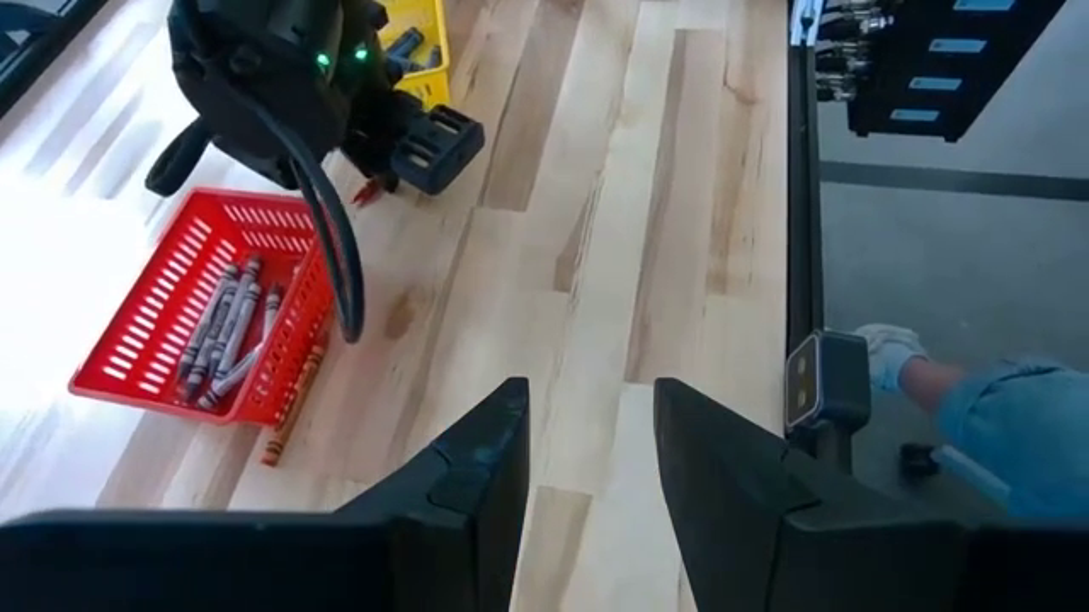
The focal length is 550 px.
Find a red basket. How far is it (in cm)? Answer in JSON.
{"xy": [232, 226], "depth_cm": 39.8}
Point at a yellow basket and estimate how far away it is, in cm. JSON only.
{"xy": [426, 84], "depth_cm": 42.0}
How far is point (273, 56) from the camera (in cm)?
22.1
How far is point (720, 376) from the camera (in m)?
0.33
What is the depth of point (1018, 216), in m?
1.31
